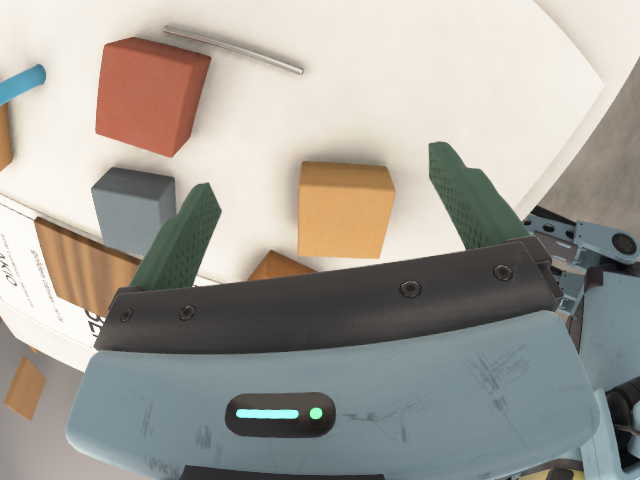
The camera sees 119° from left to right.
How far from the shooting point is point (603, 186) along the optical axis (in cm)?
113.1

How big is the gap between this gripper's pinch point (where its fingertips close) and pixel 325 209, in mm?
140

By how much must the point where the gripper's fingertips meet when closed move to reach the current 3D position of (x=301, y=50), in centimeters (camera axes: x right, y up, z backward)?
(-1.5, 13.5, -8.6)

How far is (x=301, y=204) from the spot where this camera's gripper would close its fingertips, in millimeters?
137

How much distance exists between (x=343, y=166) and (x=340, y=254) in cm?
9.3

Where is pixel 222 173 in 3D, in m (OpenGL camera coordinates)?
(-0.106, 0.072, -0.319)

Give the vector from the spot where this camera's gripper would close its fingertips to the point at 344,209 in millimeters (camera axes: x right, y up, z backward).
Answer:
(24, -2, -139)

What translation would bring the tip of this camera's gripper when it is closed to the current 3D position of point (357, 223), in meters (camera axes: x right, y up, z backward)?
(0.038, -0.015, -0.150)

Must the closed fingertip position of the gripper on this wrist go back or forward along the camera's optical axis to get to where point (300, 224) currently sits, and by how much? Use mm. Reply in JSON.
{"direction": "forward", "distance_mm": 152}

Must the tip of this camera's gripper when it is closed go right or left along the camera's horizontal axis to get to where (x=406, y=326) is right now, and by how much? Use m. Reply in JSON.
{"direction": "right", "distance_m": 0.017}

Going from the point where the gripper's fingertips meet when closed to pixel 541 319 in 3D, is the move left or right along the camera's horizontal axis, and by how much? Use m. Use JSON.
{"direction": "right", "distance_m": 0.042}

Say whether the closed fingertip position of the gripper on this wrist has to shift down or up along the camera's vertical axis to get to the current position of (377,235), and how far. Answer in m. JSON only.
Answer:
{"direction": "down", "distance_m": 0.026}

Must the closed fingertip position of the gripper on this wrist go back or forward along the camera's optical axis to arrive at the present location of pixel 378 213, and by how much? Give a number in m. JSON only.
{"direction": "forward", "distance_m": 0.142}

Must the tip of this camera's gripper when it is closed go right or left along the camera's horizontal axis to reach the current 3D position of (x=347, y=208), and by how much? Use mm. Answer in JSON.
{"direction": "right", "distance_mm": 27}

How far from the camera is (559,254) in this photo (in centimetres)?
61.1

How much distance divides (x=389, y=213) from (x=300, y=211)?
8.5 cm

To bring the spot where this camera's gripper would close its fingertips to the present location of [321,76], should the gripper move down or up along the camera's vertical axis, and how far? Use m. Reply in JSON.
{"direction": "up", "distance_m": 0.116}

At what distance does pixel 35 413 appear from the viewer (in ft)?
5.009

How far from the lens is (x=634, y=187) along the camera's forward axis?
3.634 feet

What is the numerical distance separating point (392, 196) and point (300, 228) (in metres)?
0.095
